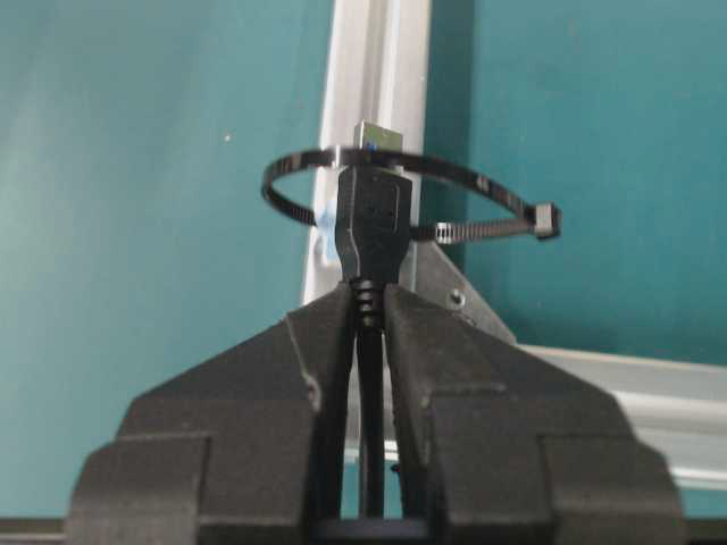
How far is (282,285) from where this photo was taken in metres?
0.223

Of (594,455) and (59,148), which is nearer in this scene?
(594,455)

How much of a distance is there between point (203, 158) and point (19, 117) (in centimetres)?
5.9

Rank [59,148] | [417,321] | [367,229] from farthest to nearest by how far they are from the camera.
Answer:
[59,148] > [367,229] > [417,321]

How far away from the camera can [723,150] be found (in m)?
0.261

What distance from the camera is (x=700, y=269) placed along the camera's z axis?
0.800 feet

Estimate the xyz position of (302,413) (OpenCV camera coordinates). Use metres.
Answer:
(-0.006, 0.014, 0.077)

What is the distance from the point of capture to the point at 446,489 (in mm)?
68

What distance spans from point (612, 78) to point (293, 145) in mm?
119

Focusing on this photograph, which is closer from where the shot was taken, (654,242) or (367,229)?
(367,229)

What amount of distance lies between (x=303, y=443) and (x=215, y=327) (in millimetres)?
149

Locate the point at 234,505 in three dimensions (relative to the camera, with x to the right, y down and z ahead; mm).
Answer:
(-11, 20, 66)

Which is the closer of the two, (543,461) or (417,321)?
(543,461)

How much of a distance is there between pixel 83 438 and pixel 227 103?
114mm

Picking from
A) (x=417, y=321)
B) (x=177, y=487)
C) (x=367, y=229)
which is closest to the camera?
(x=177, y=487)

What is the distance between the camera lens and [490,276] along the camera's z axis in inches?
9.19

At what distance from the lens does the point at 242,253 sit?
22.6 cm

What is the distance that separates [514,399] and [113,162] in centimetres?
18.4

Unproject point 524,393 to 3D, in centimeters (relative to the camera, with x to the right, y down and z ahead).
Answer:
(1.8, 1.2, 8.2)

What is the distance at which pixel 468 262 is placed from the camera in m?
0.234

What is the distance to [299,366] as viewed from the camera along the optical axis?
94mm

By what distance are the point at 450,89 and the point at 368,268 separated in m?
0.117

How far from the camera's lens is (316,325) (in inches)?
4.64
